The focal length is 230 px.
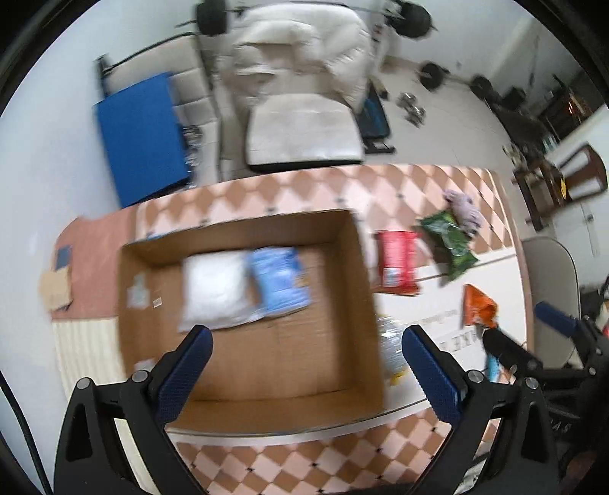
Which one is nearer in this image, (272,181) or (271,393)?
(271,393)

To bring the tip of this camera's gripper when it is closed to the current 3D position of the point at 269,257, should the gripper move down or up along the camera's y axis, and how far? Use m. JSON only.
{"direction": "up", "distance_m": 0.036}

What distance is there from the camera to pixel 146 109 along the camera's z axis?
0.518m

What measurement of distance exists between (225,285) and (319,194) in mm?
218

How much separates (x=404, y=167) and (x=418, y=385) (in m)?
0.415

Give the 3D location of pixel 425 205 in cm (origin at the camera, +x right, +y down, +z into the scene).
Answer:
(23.1, -10.1, 40.3)

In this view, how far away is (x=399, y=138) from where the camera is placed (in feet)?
4.267

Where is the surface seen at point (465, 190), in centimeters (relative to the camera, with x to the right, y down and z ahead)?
(35.8, -15.1, 41.9)

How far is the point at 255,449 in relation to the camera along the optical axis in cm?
29.7

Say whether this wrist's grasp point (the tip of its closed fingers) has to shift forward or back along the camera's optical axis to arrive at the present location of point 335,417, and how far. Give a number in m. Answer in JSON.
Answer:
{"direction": "forward", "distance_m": 0.098}

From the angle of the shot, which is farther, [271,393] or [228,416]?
[271,393]

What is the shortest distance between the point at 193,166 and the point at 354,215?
2.305 feet

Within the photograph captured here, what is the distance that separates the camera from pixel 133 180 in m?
0.618

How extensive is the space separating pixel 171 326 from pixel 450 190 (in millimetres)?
594

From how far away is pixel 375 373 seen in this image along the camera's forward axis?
0.821ft

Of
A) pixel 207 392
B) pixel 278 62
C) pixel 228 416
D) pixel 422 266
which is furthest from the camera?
pixel 278 62

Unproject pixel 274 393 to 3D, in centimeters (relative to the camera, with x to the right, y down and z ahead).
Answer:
(-4.9, 20.9, 31.4)

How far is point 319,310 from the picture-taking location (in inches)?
13.63

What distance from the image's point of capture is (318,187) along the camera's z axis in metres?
0.395

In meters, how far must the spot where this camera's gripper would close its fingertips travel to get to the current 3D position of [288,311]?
0.189

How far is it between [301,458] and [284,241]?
0.380 m

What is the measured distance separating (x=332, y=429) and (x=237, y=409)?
16.5cm

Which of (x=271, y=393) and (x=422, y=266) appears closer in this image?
(x=271, y=393)

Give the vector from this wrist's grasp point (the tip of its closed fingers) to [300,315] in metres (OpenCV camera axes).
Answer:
(-0.009, 0.051, 0.213)

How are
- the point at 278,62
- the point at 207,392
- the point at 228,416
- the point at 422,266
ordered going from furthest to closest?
1. the point at 278,62
2. the point at 422,266
3. the point at 207,392
4. the point at 228,416

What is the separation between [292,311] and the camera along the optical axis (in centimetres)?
31.9

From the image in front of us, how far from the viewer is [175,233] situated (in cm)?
25.8
